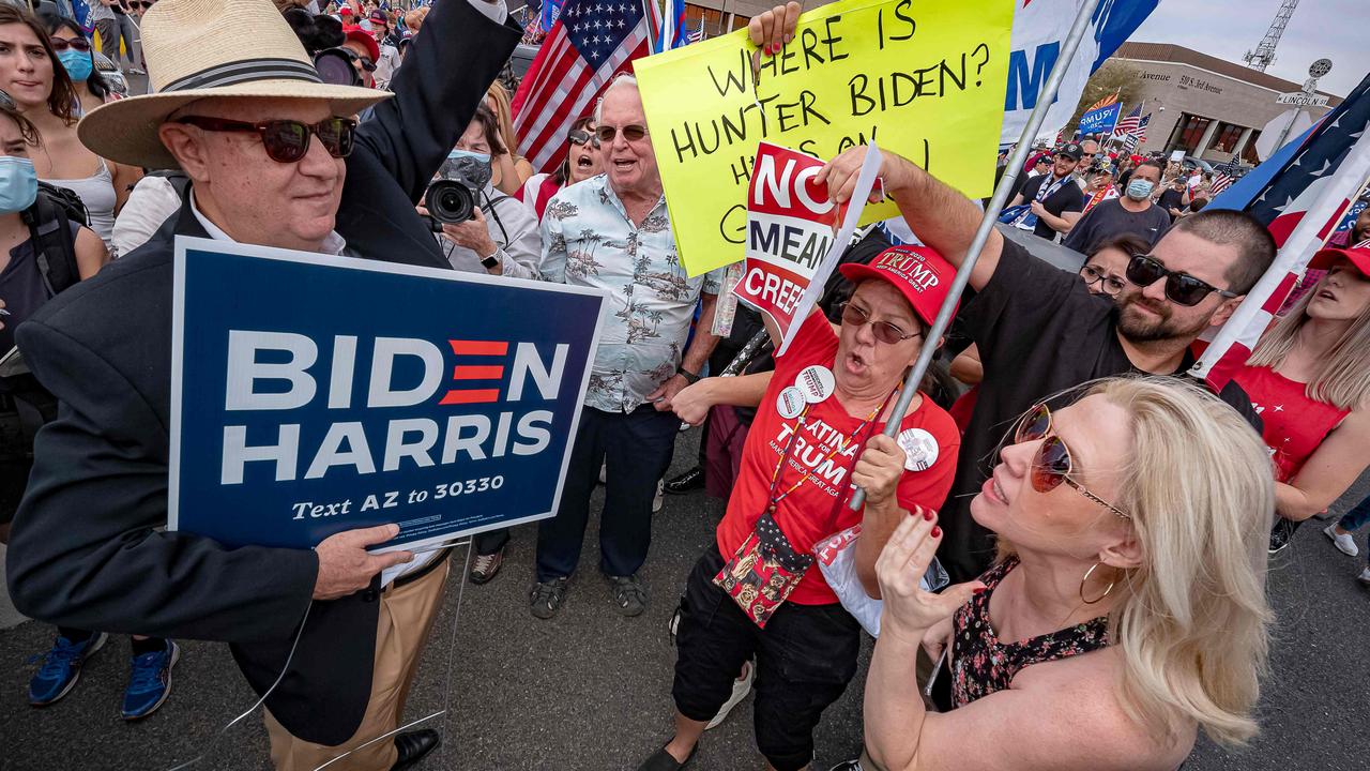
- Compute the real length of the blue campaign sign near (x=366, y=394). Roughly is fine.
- 2 feet.
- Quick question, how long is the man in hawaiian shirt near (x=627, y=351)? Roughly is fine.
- 5 feet.
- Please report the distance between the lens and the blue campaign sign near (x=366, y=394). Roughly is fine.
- 3 feet.
